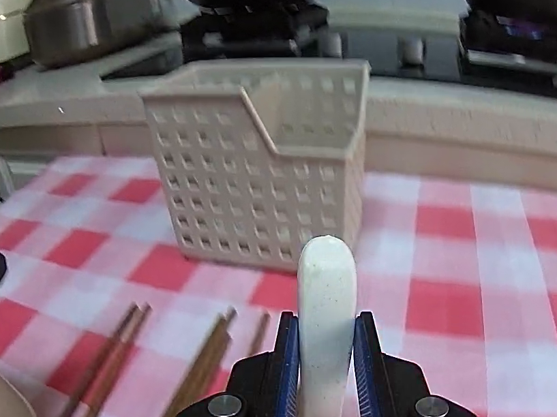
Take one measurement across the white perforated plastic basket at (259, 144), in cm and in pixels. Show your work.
Actual size ≈ 16.2 cm
Opposite edges: (255, 60), (255, 266)
Size in pixels = 266 − 60 = 206 px
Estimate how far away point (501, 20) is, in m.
0.54
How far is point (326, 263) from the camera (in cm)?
11.8
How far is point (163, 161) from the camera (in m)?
0.29
